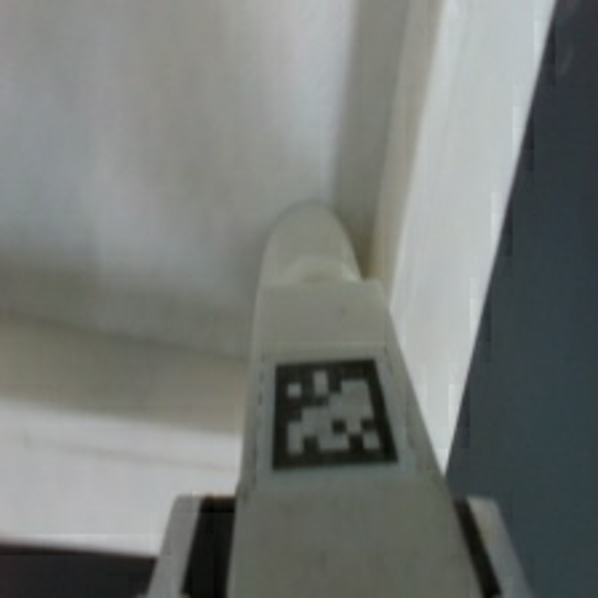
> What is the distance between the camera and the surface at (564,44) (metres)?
0.133 metres
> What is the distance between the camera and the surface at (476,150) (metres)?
0.109 metres
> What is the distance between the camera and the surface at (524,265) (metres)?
0.151 metres
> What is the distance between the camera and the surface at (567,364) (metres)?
0.163 metres
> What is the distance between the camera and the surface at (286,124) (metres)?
0.130 metres
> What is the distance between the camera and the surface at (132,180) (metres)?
0.130 metres
